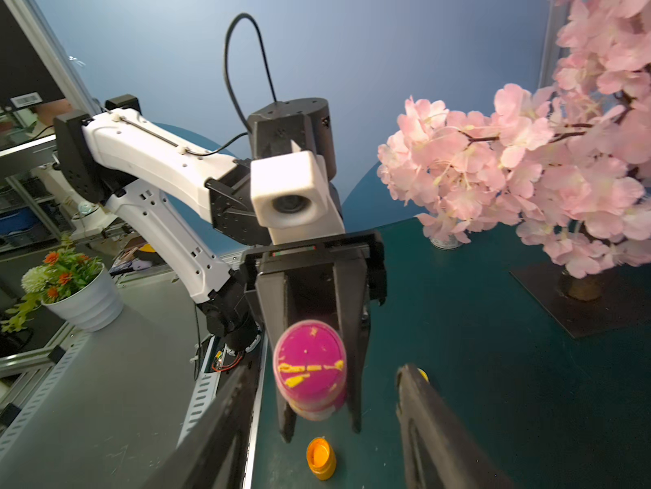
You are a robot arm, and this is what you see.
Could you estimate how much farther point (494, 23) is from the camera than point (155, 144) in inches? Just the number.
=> 9.7
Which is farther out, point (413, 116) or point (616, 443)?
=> point (616, 443)
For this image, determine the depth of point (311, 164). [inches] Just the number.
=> 5.3
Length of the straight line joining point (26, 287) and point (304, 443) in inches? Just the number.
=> 28.1
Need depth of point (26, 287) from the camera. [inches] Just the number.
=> 24.4
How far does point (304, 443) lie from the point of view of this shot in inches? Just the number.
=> 15.7
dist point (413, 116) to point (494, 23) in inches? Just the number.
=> 20.9
